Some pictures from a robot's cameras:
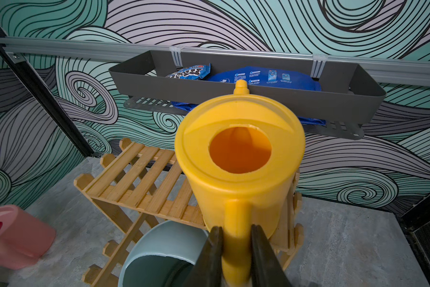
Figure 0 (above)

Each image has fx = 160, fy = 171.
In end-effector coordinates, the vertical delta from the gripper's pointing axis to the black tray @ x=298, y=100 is 40 millimetres up.
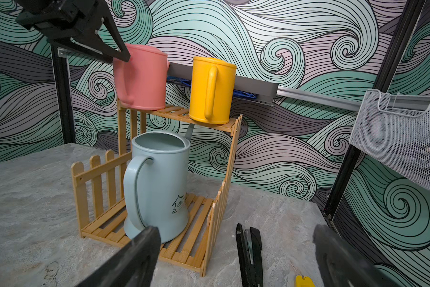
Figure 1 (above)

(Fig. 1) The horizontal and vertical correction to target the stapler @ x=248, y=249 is 34 millimetres right and 295 millimetres down.
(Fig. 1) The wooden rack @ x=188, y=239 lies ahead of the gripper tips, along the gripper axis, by 180 millimetres.
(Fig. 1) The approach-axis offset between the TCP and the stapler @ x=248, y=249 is 173 millimetres.
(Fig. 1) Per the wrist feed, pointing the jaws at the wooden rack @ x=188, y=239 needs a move down.
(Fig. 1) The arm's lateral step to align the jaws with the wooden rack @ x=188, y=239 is 107 millimetres left.
